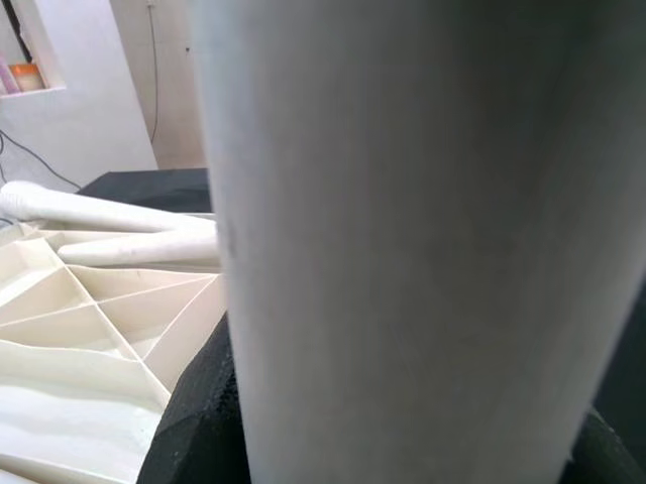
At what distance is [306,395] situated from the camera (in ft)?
0.194

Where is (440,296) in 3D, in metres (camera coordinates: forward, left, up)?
(0.050, -0.014, -0.007)

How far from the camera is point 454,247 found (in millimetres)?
48

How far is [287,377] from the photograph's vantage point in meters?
0.059

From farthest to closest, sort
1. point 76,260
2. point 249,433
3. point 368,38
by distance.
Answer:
point 76,260, point 249,433, point 368,38

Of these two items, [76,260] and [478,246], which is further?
[76,260]

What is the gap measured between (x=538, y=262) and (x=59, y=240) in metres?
0.538

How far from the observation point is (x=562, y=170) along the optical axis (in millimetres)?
45

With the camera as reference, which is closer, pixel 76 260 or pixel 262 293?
pixel 262 293

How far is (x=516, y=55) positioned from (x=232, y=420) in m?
0.062

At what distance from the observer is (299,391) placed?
0.194ft

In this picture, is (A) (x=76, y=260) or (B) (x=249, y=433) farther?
(A) (x=76, y=260)

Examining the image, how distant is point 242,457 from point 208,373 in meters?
0.014

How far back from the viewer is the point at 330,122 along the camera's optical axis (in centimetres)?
4.6

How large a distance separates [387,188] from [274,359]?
0.030 metres

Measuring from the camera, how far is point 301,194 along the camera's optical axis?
0.050 metres

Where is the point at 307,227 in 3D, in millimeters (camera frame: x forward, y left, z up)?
(51, 2, 1)

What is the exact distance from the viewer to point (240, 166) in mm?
53

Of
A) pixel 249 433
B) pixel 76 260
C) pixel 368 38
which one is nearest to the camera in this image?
pixel 368 38

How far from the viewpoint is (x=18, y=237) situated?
49.2cm

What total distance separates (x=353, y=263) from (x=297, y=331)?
0.044 feet

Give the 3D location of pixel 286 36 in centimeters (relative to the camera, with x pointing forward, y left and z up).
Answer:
(4.4, 0.4, 2.2)

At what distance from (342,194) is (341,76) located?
0.51 inches
